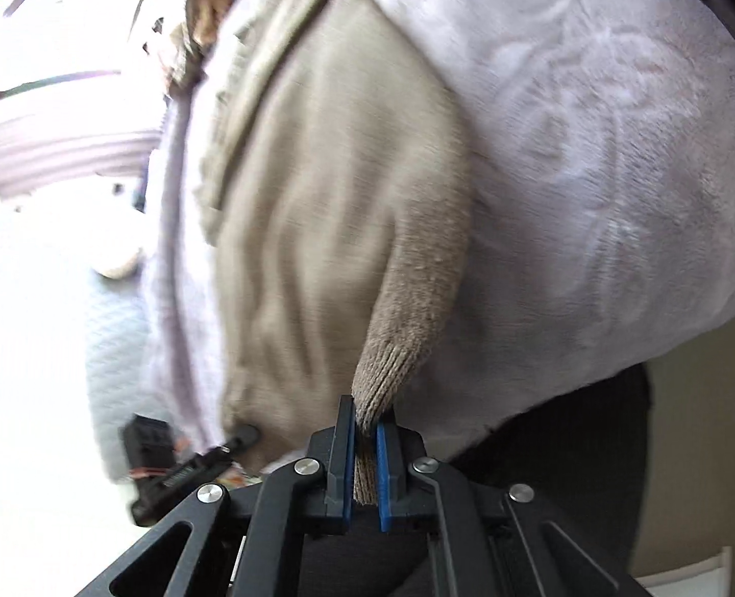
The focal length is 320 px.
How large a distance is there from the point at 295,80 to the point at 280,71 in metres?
0.044

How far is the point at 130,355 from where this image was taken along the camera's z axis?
42.30 inches

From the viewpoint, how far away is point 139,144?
161.7 cm

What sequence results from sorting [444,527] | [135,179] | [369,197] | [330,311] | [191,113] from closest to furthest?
[444,527]
[369,197]
[330,311]
[191,113]
[135,179]

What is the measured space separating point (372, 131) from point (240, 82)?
0.316 meters

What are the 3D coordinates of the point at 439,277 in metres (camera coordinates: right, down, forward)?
(0.025, -0.007, 0.109)

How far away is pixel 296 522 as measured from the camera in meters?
0.058

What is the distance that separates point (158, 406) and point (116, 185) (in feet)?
5.952

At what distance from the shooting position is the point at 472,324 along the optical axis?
0.130 m

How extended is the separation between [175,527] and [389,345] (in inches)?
3.42

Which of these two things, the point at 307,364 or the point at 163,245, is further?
the point at 163,245

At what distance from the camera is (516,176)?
0.103m

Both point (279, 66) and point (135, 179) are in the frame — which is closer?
point (279, 66)

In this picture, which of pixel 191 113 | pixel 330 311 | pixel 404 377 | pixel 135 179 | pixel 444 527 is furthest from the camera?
pixel 135 179

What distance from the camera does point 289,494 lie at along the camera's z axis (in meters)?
0.064

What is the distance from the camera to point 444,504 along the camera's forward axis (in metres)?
0.060

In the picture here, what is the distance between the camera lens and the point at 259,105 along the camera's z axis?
26.2 cm

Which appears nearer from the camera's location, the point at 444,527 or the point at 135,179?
the point at 444,527

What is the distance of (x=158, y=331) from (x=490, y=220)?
0.882 metres

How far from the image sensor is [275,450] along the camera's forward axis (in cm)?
29.0

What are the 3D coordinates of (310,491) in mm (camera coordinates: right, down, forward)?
(-15, 50, 70)

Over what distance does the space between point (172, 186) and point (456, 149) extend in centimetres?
80.2

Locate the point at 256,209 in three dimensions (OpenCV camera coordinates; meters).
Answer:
(-0.091, -0.075, 0.243)
